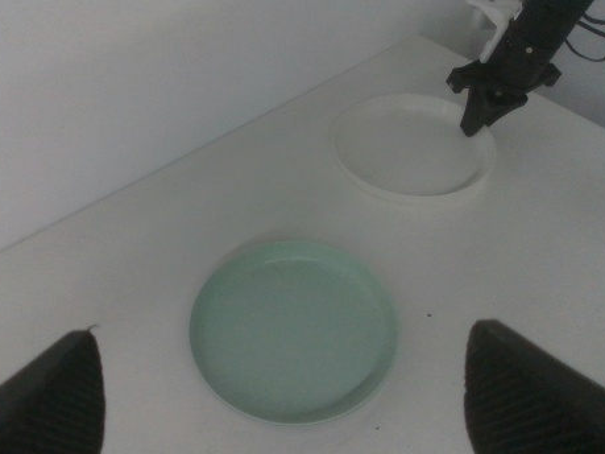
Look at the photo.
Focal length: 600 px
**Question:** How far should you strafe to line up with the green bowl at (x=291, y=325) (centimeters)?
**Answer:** It comes to 2.1 cm right.

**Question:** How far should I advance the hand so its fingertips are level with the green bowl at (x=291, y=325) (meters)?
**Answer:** The green bowl at (x=291, y=325) is 0.377 m ahead.

